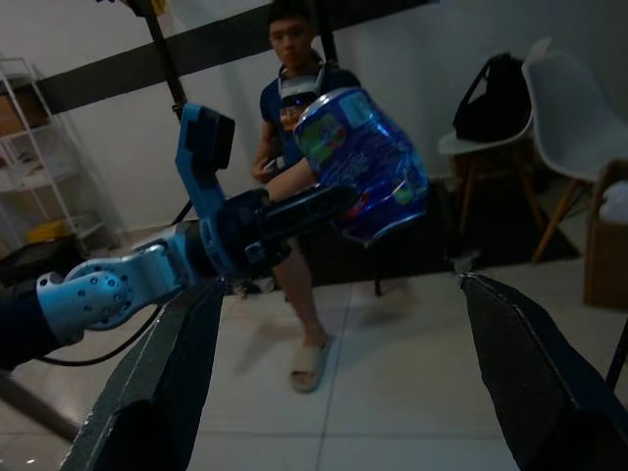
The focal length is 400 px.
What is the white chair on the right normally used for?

Sitting on

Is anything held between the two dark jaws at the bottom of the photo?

No, nothing

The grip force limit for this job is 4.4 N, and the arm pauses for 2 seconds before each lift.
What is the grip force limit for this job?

The grip force limit is 4.4 N.

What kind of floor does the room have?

Light-coloured tiles

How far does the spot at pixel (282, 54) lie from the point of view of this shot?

52.9 inches.

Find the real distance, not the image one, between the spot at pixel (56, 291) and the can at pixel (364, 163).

9.6 inches.

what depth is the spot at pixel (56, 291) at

11.5 inches.

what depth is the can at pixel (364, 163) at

10.9 inches.

